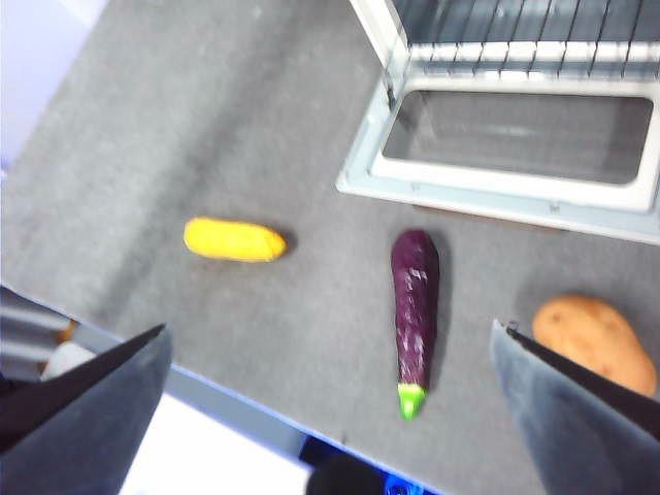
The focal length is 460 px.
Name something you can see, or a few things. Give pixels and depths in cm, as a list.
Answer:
- brownish-orange potato (597,338): 32.0 cm

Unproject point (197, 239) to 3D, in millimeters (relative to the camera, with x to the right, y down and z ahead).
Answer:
(-161, -7, 531)

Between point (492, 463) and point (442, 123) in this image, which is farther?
point (442, 123)

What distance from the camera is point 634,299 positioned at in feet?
1.216

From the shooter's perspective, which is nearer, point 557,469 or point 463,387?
point 557,469

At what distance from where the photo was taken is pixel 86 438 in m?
0.091

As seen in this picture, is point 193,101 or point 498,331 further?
point 193,101

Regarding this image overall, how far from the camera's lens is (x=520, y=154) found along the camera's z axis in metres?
0.454

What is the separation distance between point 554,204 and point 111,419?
0.368 meters

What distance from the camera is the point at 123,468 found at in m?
0.105

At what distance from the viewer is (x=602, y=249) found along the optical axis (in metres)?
0.394

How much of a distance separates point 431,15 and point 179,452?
53.2 cm

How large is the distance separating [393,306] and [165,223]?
13.51 inches

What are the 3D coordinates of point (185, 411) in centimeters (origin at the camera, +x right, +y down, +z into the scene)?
(-16.7, 18.1, 50.8)

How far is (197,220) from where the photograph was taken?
546 millimetres

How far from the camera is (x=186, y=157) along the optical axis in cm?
65.2

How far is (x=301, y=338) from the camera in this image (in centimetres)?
48.0

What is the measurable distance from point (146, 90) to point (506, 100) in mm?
558
